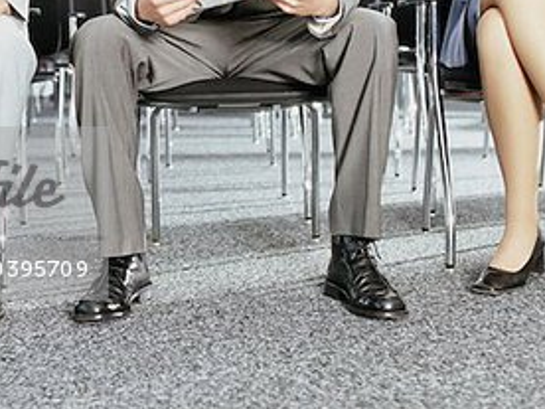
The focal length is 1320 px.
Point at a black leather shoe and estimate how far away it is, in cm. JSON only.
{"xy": [362, 281], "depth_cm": 250.5}
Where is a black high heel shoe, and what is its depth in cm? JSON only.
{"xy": [510, 277], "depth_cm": 262.0}
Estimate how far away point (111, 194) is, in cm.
248.3
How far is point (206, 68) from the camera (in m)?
2.670
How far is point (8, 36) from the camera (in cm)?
248.4
